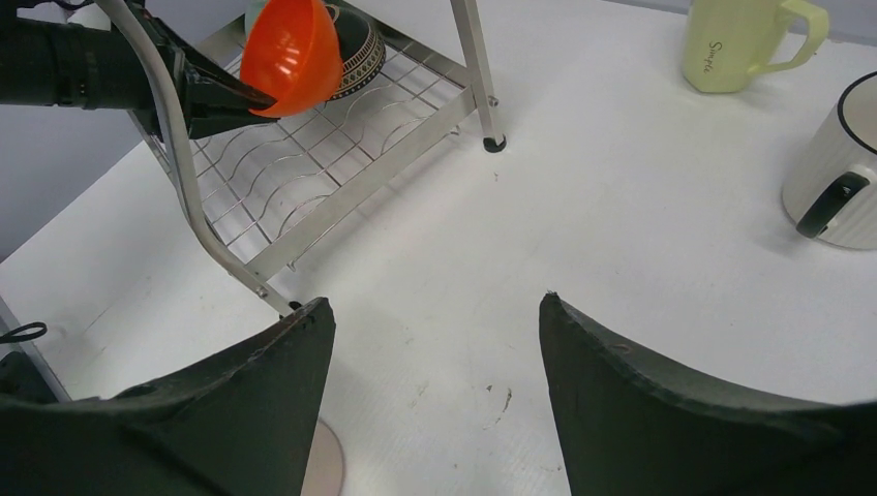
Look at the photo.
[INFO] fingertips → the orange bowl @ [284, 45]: 35.5cm
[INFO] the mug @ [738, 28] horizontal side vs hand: Right
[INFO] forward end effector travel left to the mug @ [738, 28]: 29.0cm
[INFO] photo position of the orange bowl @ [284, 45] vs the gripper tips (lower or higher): Higher
